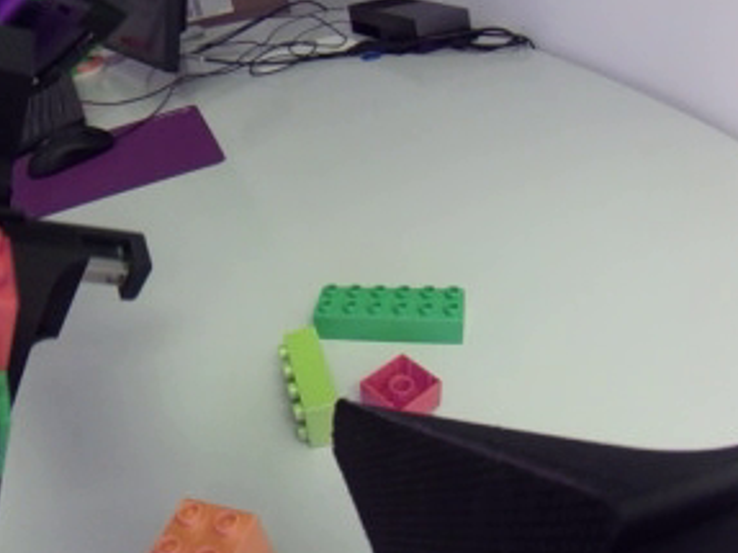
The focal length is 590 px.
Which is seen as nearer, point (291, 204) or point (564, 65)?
point (291, 204)

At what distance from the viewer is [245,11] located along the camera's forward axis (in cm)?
197.6

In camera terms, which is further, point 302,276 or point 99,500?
point 302,276

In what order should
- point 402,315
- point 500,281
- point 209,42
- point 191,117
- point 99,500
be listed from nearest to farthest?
point 99,500
point 402,315
point 500,281
point 191,117
point 209,42

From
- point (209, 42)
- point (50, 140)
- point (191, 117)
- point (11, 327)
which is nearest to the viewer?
point (11, 327)

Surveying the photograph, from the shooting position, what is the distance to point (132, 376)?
357 mm

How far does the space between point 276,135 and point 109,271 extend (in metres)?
0.491

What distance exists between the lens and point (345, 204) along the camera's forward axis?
0.517 m

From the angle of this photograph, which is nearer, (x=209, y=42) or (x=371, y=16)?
(x=371, y=16)

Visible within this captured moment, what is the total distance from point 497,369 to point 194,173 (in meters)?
0.416

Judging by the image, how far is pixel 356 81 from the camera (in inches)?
31.98

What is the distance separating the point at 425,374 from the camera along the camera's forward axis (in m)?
0.313

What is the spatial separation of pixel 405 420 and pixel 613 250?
0.377 metres

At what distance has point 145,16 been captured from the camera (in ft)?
2.756

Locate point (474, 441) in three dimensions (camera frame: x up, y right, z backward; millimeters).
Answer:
(-22, 16, -79)

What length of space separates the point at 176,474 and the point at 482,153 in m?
0.422

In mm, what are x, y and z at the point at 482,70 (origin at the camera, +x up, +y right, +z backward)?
(282, 175, -790)

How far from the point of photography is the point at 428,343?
365 millimetres

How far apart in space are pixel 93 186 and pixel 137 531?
481mm

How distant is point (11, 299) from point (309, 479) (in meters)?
0.208

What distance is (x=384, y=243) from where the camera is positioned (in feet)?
1.510

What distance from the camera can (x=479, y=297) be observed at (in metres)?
0.397

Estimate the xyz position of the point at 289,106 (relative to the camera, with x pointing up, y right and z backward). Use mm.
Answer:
(226, -100, -758)
